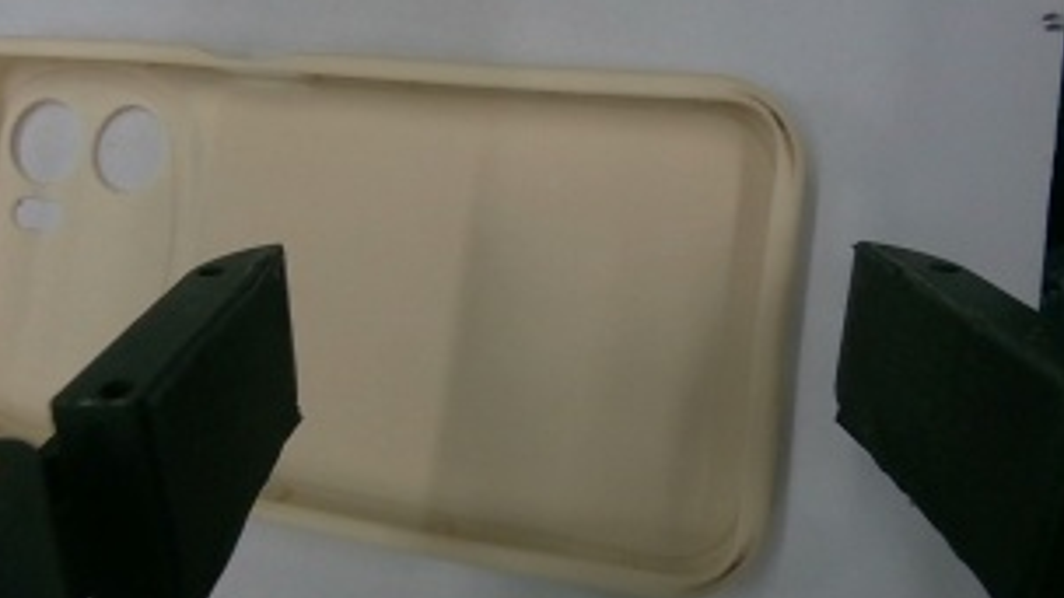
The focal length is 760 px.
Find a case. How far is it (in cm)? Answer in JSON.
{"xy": [467, 288], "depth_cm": 13.9}
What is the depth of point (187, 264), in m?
0.152
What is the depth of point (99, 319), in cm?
15.6
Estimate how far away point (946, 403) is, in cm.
7.9
